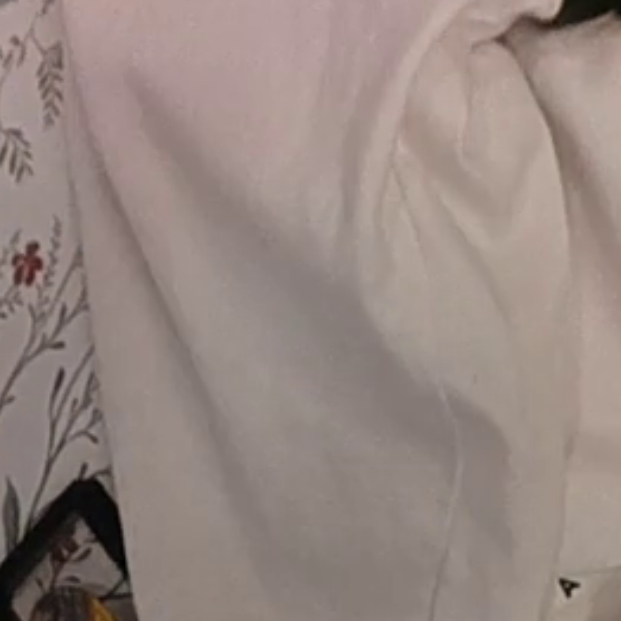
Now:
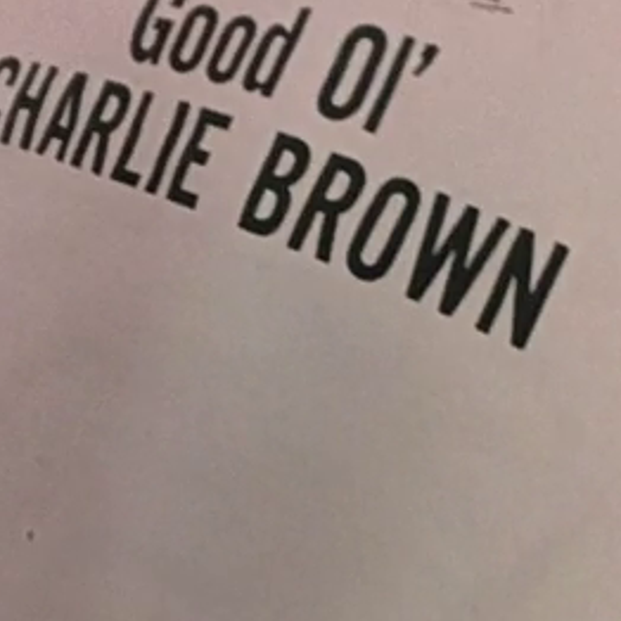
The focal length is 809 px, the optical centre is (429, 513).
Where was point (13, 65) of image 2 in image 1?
out of view
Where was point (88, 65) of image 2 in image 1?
out of view
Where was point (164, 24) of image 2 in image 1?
out of view
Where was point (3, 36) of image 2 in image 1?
out of view
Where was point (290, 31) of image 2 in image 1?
out of view
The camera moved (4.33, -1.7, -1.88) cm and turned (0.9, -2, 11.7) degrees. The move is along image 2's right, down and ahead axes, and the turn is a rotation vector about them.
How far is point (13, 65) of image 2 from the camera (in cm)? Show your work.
Match in image 1: out of view, so can't triangulate
Depth ≈ 22.4 cm
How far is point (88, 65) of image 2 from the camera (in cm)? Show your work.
Match in image 1: out of view, so can't triangulate
Depth ≈ 21.9 cm
